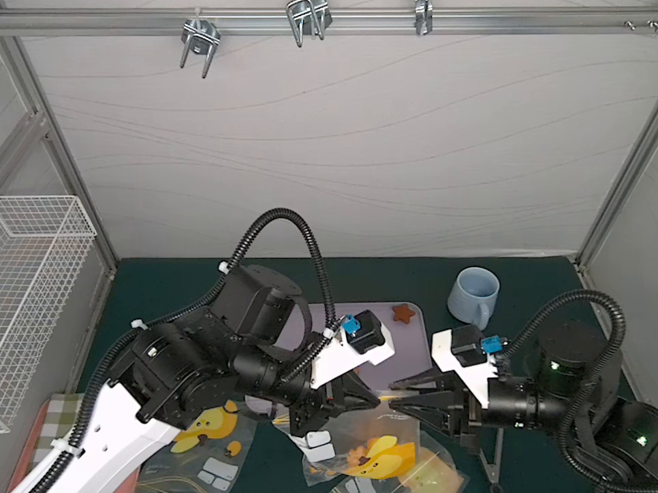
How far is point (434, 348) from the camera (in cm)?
49.4
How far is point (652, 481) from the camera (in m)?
0.444
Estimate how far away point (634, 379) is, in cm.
108.7
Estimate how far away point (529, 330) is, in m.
0.450
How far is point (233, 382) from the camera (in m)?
0.456
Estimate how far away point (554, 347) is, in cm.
47.3
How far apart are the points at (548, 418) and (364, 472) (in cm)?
26.2
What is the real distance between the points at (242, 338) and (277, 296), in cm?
5.0
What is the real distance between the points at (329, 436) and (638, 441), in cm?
31.8
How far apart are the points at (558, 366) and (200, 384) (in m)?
0.326
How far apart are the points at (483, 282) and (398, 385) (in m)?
0.608
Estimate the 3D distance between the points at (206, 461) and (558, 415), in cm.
61.3
